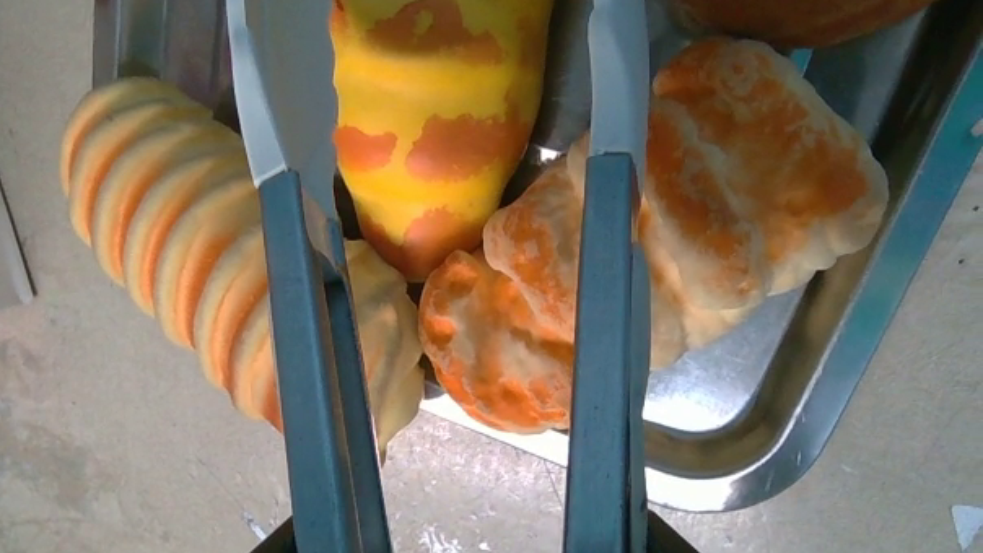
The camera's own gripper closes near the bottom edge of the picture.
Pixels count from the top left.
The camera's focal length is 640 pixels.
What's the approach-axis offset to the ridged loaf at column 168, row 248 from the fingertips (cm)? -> Roughly 9.3 centimetres.
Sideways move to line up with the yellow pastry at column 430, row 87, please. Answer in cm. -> 1.0 centimetres left, roughly.
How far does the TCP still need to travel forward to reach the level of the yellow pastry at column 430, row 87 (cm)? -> Roughly 9.0 centimetres.
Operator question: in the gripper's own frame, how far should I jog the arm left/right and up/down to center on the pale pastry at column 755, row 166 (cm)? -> It's 5.9 centimetres right and 4.1 centimetres up in the gripper's frame.
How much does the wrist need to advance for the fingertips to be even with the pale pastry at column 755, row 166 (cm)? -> Approximately 6.4 centimetres.
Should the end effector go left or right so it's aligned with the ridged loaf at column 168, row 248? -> Left.
